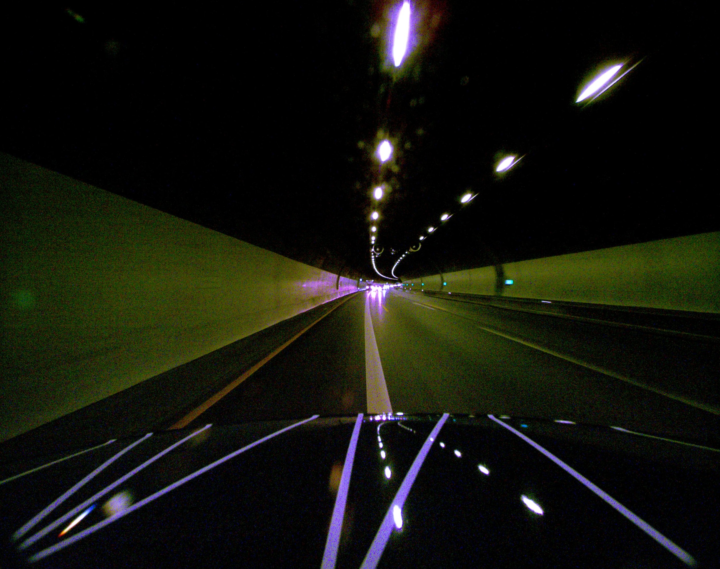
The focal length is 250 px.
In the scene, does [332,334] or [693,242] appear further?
[693,242]

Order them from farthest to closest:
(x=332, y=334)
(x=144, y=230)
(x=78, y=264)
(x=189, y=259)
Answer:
(x=332, y=334) → (x=189, y=259) → (x=144, y=230) → (x=78, y=264)

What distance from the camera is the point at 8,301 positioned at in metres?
2.83

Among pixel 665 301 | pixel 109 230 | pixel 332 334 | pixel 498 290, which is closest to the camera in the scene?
pixel 109 230

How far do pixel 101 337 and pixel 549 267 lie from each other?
21.9m

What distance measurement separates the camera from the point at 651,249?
11107 millimetres

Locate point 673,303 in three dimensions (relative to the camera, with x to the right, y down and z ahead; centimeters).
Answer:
(1288, 67, 1043)

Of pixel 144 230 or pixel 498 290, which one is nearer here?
pixel 144 230

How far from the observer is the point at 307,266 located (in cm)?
1646

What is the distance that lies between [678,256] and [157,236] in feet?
57.6

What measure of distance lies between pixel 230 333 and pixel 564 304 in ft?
61.5

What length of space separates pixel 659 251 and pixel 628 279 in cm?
188

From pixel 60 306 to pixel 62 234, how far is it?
928mm

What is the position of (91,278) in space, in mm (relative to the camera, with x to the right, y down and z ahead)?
(-3936, -123, 3689)

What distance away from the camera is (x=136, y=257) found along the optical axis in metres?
4.37

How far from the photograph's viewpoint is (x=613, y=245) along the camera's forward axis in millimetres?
12656

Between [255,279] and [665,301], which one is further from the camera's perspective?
[665,301]

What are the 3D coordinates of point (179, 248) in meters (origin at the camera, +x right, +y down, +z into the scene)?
(-3.81, -0.81, 5.30)

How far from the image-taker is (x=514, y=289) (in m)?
21.8

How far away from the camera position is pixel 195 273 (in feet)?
19.4

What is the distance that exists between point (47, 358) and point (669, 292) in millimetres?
18437

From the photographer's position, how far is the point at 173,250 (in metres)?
5.15

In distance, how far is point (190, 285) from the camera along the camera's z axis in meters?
5.80
